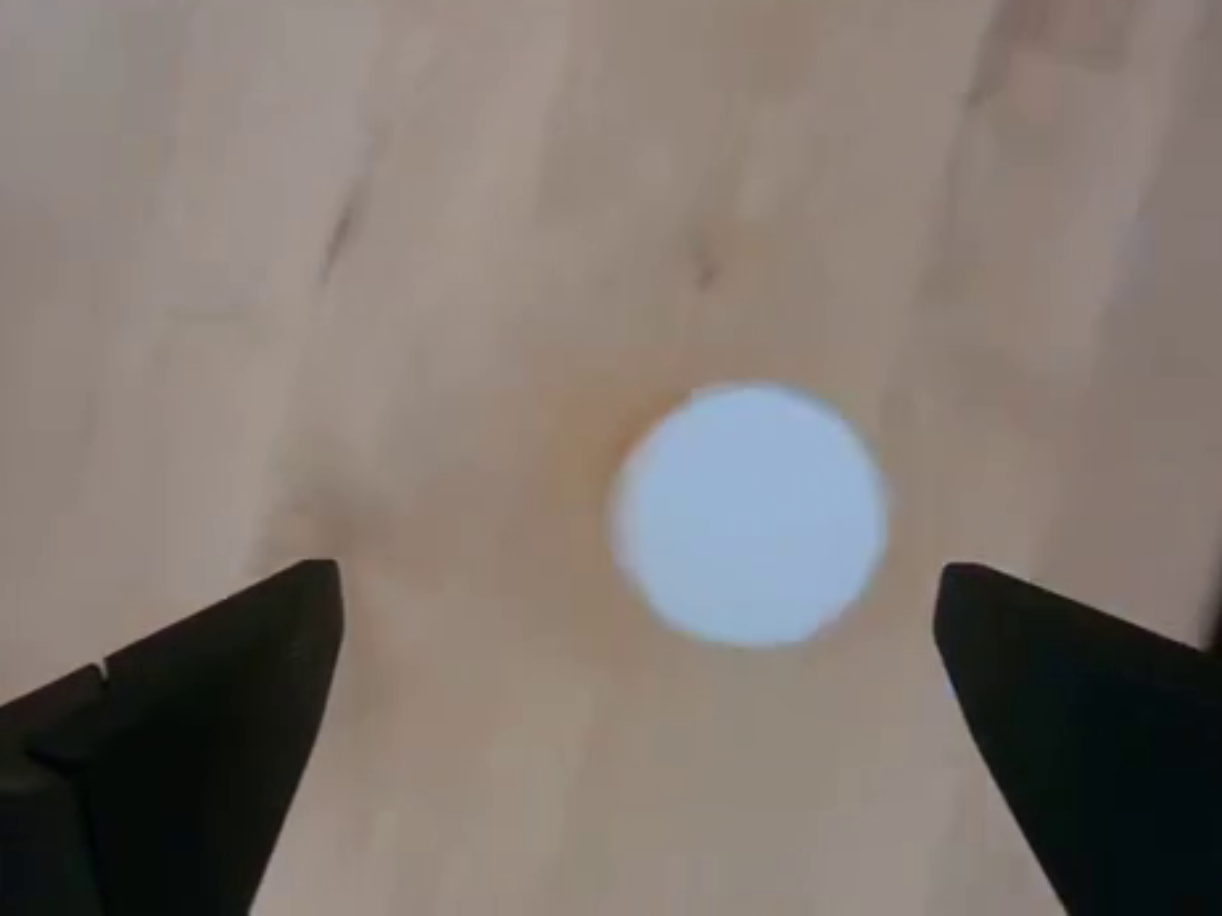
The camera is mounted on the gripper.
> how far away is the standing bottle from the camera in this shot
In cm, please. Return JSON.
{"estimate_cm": 14.8}
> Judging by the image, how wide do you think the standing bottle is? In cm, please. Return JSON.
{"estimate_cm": 4.7}
